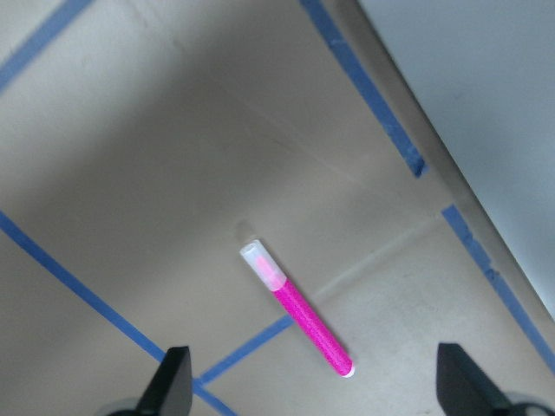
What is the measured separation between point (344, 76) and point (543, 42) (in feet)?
0.374

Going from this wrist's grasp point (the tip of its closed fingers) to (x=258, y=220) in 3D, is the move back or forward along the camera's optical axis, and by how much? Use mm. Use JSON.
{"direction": "forward", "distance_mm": 114}

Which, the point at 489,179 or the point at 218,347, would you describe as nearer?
the point at 489,179

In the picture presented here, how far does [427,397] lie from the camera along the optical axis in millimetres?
338

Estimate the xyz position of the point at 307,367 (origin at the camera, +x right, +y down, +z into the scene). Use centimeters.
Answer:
(2.2, 12.6, 32.2)

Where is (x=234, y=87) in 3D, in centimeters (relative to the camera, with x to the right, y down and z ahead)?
(-2.7, -7.3, 24.2)

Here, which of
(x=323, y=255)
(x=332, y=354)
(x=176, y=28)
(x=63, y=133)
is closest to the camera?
(x=176, y=28)

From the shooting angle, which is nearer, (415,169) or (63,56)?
(63,56)

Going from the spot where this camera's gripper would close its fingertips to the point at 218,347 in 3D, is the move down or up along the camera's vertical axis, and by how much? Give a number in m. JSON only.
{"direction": "down", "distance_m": 0.050}

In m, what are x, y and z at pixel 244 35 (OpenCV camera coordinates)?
(-0.021, -0.100, 0.231)

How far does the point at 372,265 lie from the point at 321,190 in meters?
0.070

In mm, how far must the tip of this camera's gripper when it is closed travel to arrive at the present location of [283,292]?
126

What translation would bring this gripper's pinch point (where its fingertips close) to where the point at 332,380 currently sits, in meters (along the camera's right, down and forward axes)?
(0.031, 0.081, 0.167)

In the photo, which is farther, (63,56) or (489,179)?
(489,179)

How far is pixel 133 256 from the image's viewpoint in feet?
0.924

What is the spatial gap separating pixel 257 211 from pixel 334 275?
0.074 meters

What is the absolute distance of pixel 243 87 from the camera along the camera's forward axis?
0.793 feet

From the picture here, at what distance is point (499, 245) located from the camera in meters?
0.286

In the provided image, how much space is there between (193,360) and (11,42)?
24.7 cm

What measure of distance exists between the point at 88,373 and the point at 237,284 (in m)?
0.144

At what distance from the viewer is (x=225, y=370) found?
32.1cm

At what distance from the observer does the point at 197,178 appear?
262 mm

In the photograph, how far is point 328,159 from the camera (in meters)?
0.259

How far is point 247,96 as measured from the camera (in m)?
0.244

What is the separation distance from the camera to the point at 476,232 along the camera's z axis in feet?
0.924

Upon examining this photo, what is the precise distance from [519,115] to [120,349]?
12.72 inches

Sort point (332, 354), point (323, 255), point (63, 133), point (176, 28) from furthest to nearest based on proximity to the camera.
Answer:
point (332, 354)
point (323, 255)
point (63, 133)
point (176, 28)
